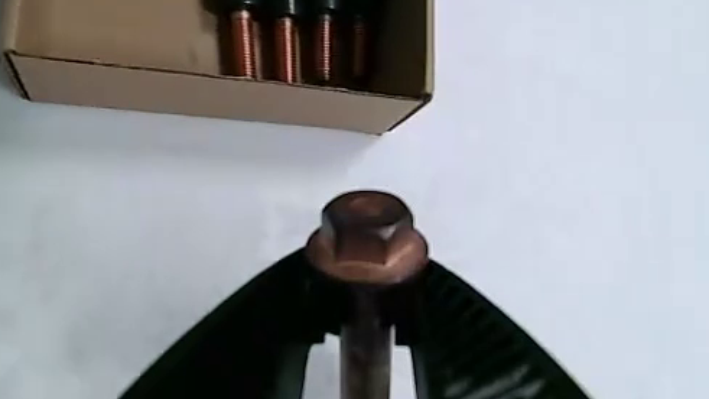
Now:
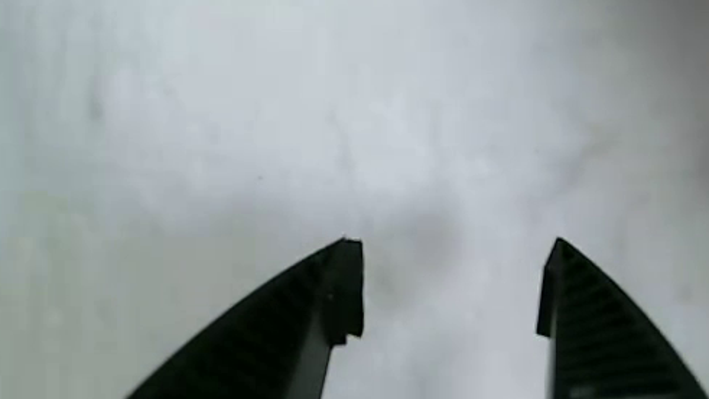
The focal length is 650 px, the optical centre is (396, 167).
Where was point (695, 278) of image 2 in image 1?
out of view
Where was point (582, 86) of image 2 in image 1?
[21, 290]
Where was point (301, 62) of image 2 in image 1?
out of view
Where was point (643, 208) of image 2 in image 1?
[46, 376]
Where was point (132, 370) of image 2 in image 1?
out of view
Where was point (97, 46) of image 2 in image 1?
out of view
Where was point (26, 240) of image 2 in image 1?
out of view
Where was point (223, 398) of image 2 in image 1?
on the gripper
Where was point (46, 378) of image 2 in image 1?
out of view
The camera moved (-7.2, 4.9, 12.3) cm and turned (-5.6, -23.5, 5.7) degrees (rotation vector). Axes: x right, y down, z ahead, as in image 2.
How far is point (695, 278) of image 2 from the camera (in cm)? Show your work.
Same point in image 1: out of view, so can't triangulate
Estimated depth ≈ 15.1 cm
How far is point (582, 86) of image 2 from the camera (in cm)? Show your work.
Same point in image 1: (21, 290)
Lens distortion: small
Without the rotation = (21, 290) rotated by (5.6, 23.5, -5.7) degrees = (333, 233)
Parallax in x = 333 - 582 = -249 px
Pixels from centre = 333 - 396 = -63 px
Depth = (focal length × move right - pixels from centre × move ahead) / parallax = (650 × (-7.2) - (-63) × 12.3) / (-249) = (-4680 - (-774.9)) / (-249) = -3905.1 / (-249) = 15.7 cm
